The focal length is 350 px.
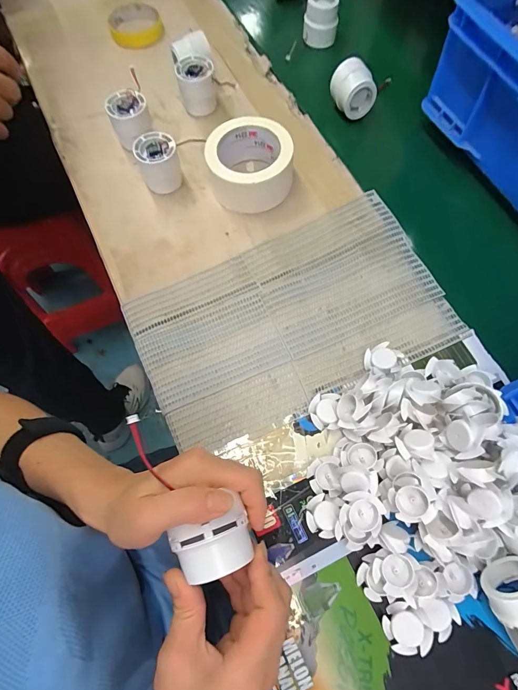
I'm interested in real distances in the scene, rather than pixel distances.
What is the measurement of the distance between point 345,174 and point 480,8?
20.6cm

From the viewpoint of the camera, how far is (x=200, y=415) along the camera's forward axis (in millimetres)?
378

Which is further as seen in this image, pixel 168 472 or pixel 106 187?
pixel 106 187

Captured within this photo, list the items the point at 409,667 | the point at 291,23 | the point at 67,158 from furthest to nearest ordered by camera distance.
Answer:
the point at 291,23 → the point at 67,158 → the point at 409,667

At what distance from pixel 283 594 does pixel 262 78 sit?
0.688m

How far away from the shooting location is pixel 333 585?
29.2cm

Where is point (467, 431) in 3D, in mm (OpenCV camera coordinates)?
(178, 77, 284)

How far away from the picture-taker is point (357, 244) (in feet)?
1.533

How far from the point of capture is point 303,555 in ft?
1.001

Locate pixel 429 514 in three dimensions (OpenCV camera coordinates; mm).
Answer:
(146, 147, 273)

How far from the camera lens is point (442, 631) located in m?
0.264

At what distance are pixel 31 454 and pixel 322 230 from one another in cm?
40.9

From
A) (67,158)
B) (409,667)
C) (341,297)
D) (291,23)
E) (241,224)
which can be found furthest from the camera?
(291,23)

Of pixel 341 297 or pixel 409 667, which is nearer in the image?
pixel 409 667

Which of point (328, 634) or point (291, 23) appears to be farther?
point (291, 23)

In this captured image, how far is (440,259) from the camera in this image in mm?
686

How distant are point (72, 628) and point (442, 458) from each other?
30.8cm

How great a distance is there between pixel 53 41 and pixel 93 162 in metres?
0.317

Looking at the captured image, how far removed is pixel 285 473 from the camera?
34.3cm

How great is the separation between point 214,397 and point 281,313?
12.9 centimetres

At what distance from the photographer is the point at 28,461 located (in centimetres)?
26.9

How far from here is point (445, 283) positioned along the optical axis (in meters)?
0.693

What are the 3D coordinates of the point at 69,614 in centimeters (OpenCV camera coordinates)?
(-11.2, 16.0, 18.7)
